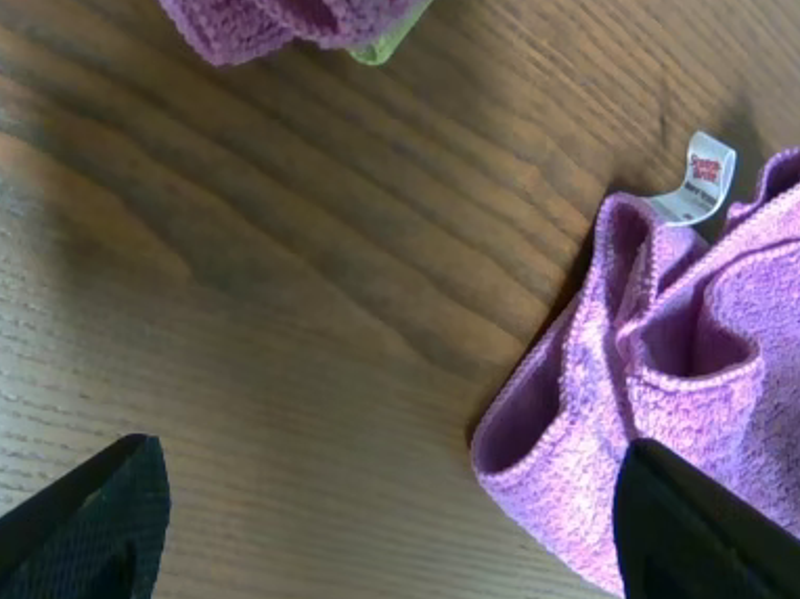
- Would the cloth at [710, 350] come within reach after the fingertips travel 100 millimeters straight toward it?
- No.
- quick check: the white tag to the left of gripper?
- No.
- In the displayed image, does the cloth at [710, 350] lie down or up relative to the white tag?
- Down.
- So if the arm pushes the gripper 200 millimeters forward, do the fingertips end up past the white tag or not?
- Yes.
